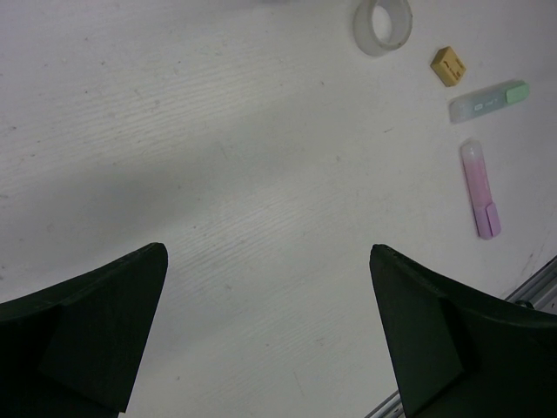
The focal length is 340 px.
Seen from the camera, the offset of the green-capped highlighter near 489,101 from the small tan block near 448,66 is 6 centimeters to the right, 2 centimeters down and 3 centimeters forward.
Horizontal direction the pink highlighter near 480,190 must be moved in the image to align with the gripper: left.
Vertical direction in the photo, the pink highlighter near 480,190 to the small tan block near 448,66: up.
